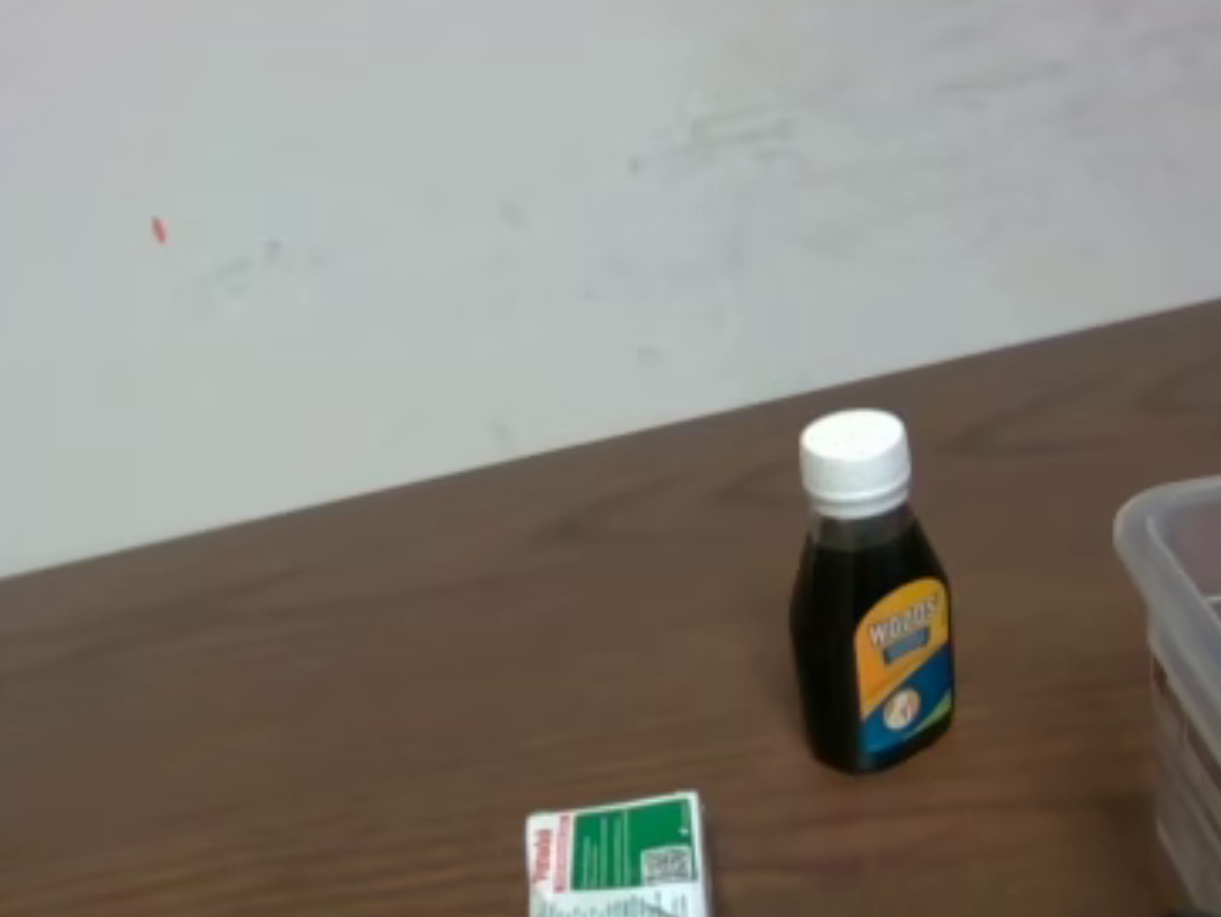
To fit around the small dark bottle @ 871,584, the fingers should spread 4.6 centimetres.
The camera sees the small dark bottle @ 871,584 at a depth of 31.5 centimetres.
